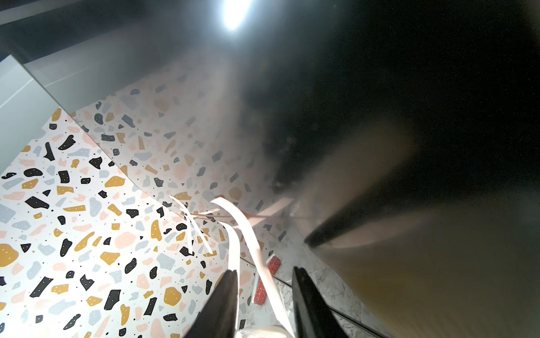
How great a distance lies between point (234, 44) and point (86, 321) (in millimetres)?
928

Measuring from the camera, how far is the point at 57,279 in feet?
1.95

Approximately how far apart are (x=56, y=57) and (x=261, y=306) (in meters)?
0.82

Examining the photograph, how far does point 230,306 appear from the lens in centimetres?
7.8

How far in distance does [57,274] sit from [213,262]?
1.616 ft

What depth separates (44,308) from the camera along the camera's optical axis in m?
0.57

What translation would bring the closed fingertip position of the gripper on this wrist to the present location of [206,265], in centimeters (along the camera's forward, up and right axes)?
(70.5, -33.5, -25.4)

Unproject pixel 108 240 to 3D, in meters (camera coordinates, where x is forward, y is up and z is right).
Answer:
(0.676, -0.243, -0.565)

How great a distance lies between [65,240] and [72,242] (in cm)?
2.2

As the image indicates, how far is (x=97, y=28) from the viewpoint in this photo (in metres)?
0.08

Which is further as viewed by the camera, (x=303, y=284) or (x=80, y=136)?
(x=80, y=136)

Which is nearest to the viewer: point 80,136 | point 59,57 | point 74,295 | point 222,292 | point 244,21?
point 244,21

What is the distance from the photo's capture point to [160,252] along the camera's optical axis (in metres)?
0.74

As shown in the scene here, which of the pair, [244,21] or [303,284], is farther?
[303,284]

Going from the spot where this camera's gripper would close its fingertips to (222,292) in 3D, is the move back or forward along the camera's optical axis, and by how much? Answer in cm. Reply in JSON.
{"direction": "back", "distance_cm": 2.1}

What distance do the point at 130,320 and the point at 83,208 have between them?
400 millimetres

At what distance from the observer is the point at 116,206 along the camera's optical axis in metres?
0.71

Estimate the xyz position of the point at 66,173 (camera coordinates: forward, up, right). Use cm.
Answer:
(66.8, -2.1, -71.0)

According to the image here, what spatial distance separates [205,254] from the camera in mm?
809

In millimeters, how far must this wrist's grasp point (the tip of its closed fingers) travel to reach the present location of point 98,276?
842

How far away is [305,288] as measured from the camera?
0.249 ft

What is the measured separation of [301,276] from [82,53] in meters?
0.15

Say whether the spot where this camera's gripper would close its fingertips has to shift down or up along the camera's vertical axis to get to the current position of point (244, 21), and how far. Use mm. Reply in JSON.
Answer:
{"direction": "up", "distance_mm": 86}

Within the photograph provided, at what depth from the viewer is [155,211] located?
0.76 metres

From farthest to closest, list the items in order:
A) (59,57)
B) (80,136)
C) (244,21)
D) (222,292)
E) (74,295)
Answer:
(80,136) → (74,295) → (59,57) → (222,292) → (244,21)

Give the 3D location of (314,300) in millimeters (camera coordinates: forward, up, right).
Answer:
(70, -46, 18)

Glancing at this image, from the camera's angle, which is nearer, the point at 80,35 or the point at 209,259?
the point at 80,35
